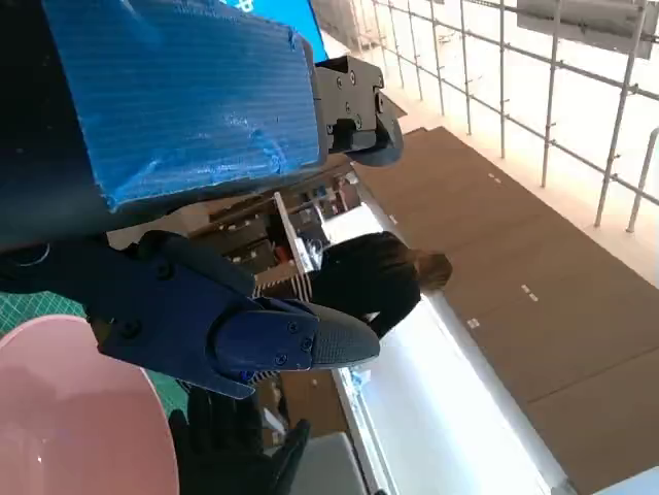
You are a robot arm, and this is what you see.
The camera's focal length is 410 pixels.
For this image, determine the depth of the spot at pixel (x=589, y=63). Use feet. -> Approximately 8.7 feet.
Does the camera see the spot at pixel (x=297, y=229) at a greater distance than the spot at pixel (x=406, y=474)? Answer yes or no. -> Yes.
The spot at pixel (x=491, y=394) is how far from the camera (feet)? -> Approximately 6.5 feet.
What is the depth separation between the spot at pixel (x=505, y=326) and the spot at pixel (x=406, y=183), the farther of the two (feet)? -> Approximately 3.4 feet.
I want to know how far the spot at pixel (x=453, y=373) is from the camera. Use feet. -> Approximately 7.1 feet.
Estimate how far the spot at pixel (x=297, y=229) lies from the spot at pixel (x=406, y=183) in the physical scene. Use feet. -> Approximately 3.0 feet.
